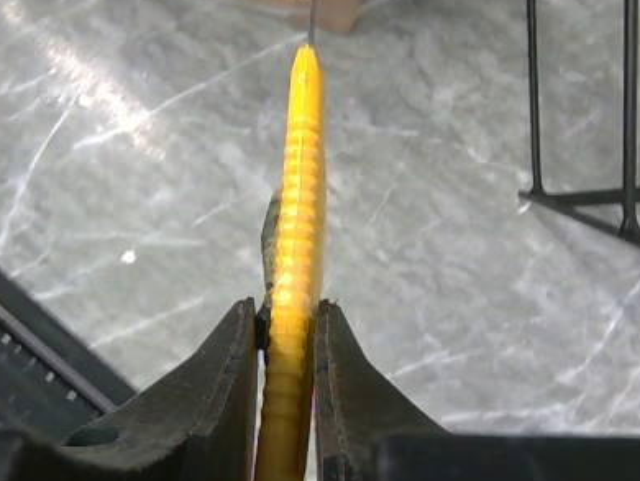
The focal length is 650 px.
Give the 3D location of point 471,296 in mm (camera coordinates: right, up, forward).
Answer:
(100, -37, 428)

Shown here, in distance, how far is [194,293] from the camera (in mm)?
442

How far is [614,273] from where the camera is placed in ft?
1.37

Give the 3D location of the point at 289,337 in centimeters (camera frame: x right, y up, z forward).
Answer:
(-0.6, -1.9, 13.0)

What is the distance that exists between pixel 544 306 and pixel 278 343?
0.34 m

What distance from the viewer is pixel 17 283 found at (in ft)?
1.48

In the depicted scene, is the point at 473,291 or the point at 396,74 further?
the point at 473,291

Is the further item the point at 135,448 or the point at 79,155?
the point at 79,155

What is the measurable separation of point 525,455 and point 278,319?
0.10 meters

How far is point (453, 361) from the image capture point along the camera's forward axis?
0.44 m

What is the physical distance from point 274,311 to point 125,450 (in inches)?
2.66

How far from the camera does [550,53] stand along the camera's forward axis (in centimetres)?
39.1

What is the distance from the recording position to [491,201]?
0.41 meters

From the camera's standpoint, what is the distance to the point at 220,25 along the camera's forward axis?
40.0cm

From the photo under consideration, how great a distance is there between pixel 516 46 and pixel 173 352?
11.90 inches

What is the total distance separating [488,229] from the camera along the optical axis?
417mm

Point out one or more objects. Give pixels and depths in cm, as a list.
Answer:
- yellow knife (301,176): 14.6 cm

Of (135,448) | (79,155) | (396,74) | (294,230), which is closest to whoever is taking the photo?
(135,448)
